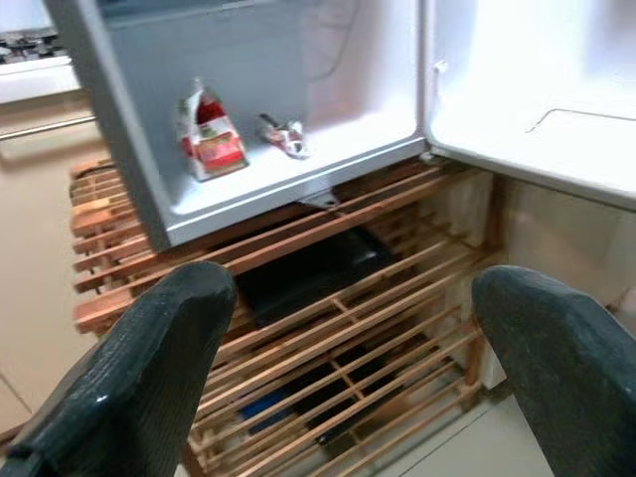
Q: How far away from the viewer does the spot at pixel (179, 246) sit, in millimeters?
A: It's about 484mm away.
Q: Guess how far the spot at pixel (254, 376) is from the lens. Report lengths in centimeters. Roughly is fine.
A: Roughly 60cm.
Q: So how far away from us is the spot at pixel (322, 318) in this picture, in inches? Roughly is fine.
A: I'd estimate 25in.
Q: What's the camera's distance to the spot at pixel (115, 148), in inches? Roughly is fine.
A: About 16in.
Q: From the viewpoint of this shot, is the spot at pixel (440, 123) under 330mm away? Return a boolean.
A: false
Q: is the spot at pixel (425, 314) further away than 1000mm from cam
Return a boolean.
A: false
